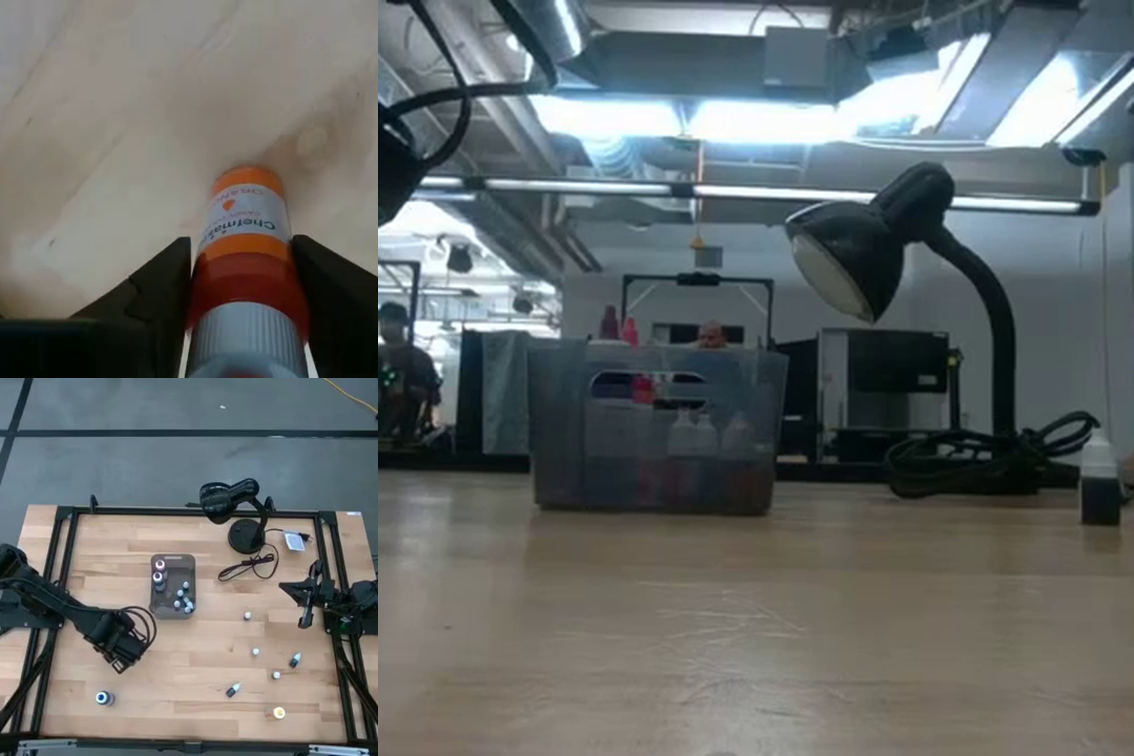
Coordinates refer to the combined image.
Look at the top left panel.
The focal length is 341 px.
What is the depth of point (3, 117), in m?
0.157
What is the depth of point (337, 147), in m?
0.142
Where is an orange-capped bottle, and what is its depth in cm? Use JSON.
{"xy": [244, 247], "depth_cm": 9.0}
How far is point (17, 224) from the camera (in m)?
0.184
